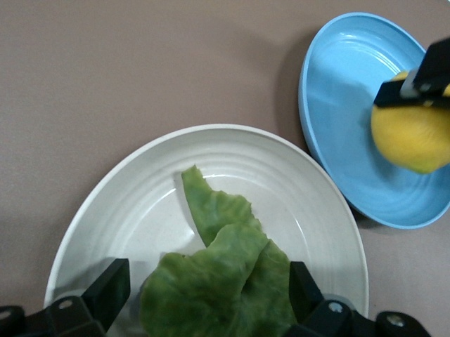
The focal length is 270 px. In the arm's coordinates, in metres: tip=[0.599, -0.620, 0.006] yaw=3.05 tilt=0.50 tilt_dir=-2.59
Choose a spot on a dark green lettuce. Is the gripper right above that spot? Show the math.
Dark green lettuce: at (218, 281)
Where the gripper would land: (210, 274)
Offset right in the picture ≈ 0.000 m
Offset up in the picture ≈ -0.003 m
Picture right, in the arm's axes = (cos(yaw), sin(yaw)) = (cos(3.05), sin(3.05)) = (-0.996, 0.091)
Picture up, in the arm's axes = (-sin(yaw), cos(yaw)) = (-0.091, -0.996)
Move = offset right * picture right + offset up * picture up = 0.000 * (-0.996, 0.091) + (-0.003) * (-0.091, -0.996) = (0.000, 0.003) m
New position = tip + move = (0.599, -0.620) + (0.000, 0.003) = (0.599, -0.617) m
Length of the move = sqrt(0.000^2 + 0.003^2) = 0.003 m
Lined up (within 0.02 m)? 0.003 < 0.02, so yes
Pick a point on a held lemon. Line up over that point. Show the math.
Held lemon: at (411, 140)
Where the gripper would land: (210, 274)
Offset right in the picture ≈ 0.146 m
Offset up in the picture ≈ 0.088 m
Picture right, in the arm's axes = (cos(yaw), sin(yaw)) = (cos(3.05), sin(3.05)) = (-0.996, 0.091)
Picture up, in the arm's axes = (-sin(yaw), cos(yaw)) = (-0.091, -0.996)
Move = offset right * picture right + offset up * picture up = 0.146 * (-0.996, 0.091) + 0.088 * (-0.091, -0.996) = (-0.153, -0.074) m
New position = tip + move = (0.599, -0.620) + (-0.153, -0.074) = (0.446, -0.694) m
Length of the move = sqrt((-0.153)^2 + (-0.074)^2) = 0.170 m
Already lined up (within 0.02 m)? 0.170 >= 0.02, so no
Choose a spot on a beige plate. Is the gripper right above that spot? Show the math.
Beige plate: at (133, 203)
Where the gripper would land: (210, 274)
Offset right in the picture ≈ -0.046 m
Offset up in the picture ≈ 0.042 m
Picture right, in the arm's axes = (cos(yaw), sin(yaw)) = (cos(3.05), sin(3.05)) = (-0.996, 0.091)
Picture up, in the arm's axes = (-sin(yaw), cos(yaw)) = (-0.091, -0.996)
Move = offset right * picture right + offset up * picture up = -0.046 * (-0.996, 0.091) + 0.042 * (-0.091, -0.996) = (0.042, -0.046) m
New position = tip + move = (0.599, -0.620) + (0.042, -0.046) = (0.641, -0.666) m
Length of the move = sqrt(0.042^2 + (-0.046)^2) = 0.062 m
Lined up (within 0.02 m)? 0.062 >= 0.02, so no
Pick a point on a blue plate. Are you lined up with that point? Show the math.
Blue plate: at (337, 105)
Where the gripper would land: (210, 274)
Offset right in the picture ≈ 0.124 m
Offset up in the picture ≈ 0.133 m
Picture right, in the arm's axes = (cos(yaw), sin(yaw)) = (cos(3.05), sin(3.05)) = (-0.996, 0.091)
Picture up, in the arm's axes = (-sin(yaw), cos(yaw)) = (-0.091, -0.996)
Move = offset right * picture right + offset up * picture up = 0.124 * (-0.996, 0.091) + 0.133 * (-0.091, -0.996) = (-0.136, -0.121) m
New position = tip + move = (0.599, -0.620) + (-0.136, -0.121) = (0.463, -0.741) m
Length of the move = sqrt((-0.136)^2 + (-0.121)^2) = 0.182 m
Lined up (within 0.02 m)? 0.182 >= 0.02, so no
